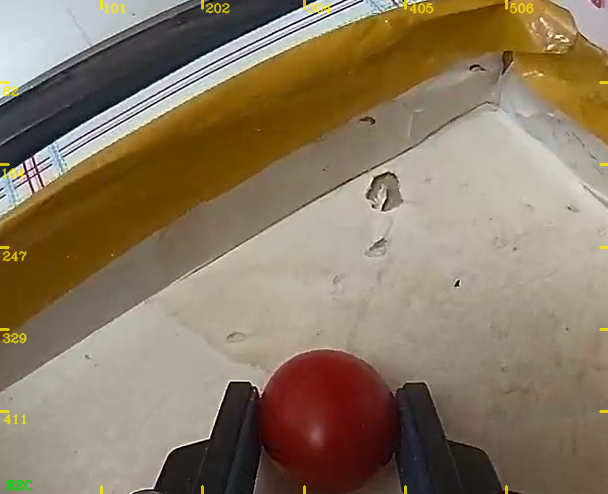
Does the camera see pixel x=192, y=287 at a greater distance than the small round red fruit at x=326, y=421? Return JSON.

{"value": true}

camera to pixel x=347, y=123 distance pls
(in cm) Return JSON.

{"value_cm": 14.5}

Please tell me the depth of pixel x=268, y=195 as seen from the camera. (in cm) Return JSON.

{"value_cm": 15.0}

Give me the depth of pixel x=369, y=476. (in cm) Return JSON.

{"value_cm": 11.1}

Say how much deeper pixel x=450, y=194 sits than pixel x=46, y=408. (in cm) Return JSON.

{"value_cm": 2.2}

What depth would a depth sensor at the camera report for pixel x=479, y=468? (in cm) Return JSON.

{"value_cm": 8.9}

